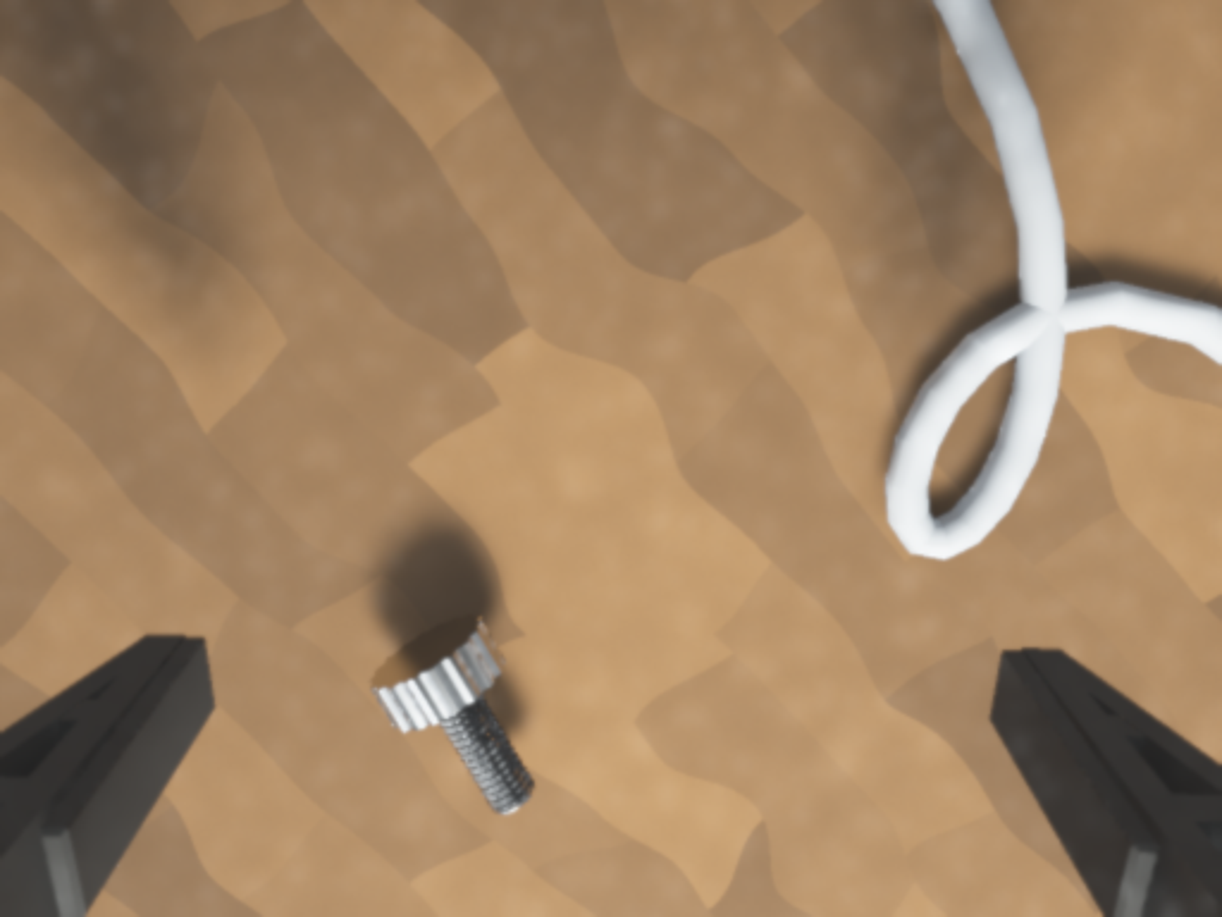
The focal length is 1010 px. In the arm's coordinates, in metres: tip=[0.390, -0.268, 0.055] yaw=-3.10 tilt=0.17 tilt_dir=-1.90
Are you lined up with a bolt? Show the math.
Bolt: at (447, 691)
Going straight down, the gripper lands at: (587, 558)
Gap right in the picture ≈ -0.021 m
Gap up in the picture ≈ -0.014 m
Picture right, in the arm's axes = (cos(yaw), sin(yaw)) = (cos(-3.10), sin(-3.10)) = (-0.999, -0.042)
Picture up, in the arm's axes = (-sin(yaw), cos(yaw)) = (0.042, -0.999)
Move = gap right × picture right + gap up × picture up = -0.021 × (-0.999, -0.042) + (-0.014) × (0.042, -0.999) = (0.020, 0.015) m
Target = tip + move = (0.390, -0.268) + (0.020, 0.015) = (0.410, -0.253) m
Distance to move = √(0.020² + 0.015²) = 0.025 m
Lined up (within 0.02 m)? 0.025 ≥ 0.02, so no
